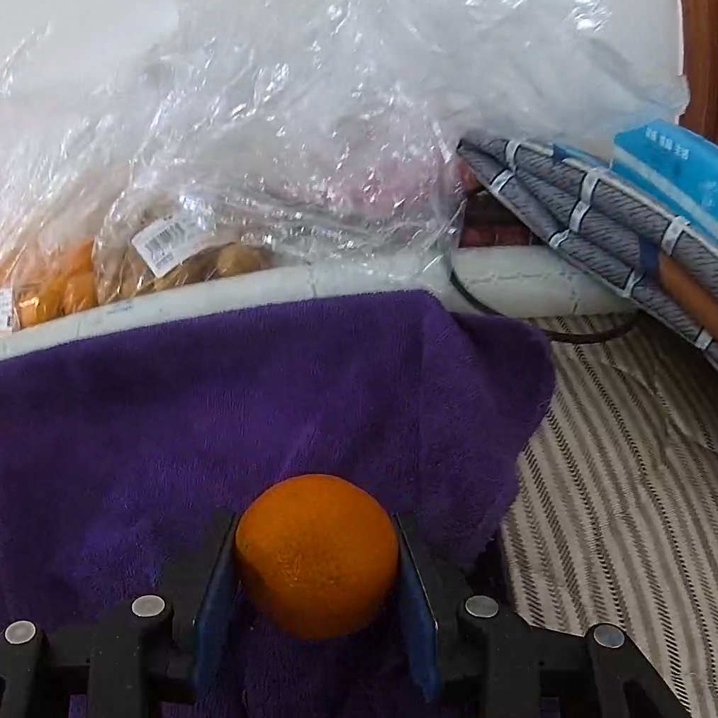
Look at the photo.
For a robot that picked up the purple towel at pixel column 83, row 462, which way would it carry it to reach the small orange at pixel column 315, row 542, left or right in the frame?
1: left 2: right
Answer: 2
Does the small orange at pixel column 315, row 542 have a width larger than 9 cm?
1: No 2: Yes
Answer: 1
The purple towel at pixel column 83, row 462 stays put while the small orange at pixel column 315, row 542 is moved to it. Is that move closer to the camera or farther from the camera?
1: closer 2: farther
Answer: 2
